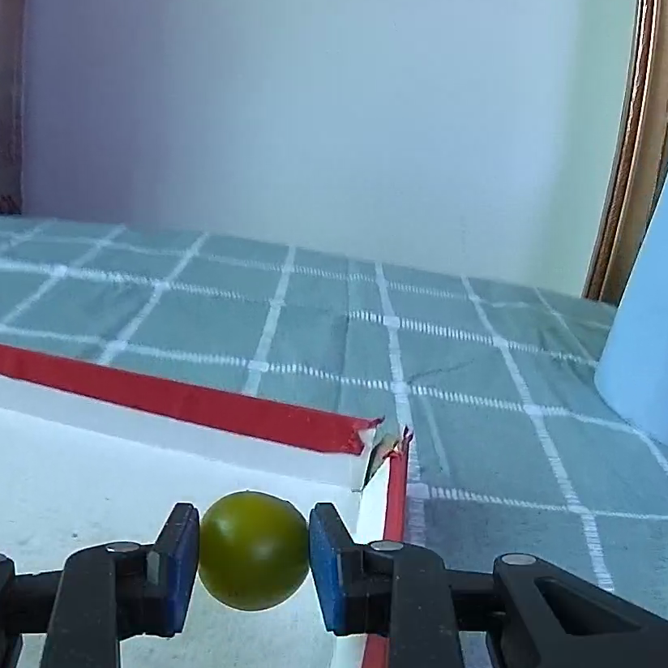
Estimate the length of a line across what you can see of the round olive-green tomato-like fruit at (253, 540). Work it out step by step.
Real span ≈ 2.7 cm
Edges: (253, 491), (253, 610)
Span in pixels = 610 − 491 = 119 px
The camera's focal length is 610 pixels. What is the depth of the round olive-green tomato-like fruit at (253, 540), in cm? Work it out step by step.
Distance from the camera = focal length × real span ÷ span in pixels = 610 × 2.7 ÷ 119 = 13.8 cm
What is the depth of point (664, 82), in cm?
66.6
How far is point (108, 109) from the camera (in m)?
1.164
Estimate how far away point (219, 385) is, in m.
0.352
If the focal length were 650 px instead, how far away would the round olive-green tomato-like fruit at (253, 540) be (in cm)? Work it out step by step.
Distance from the camera = focal length × real span ÷ span in pixels = 650 × 2.7 ÷ 119 = 14.7 cm
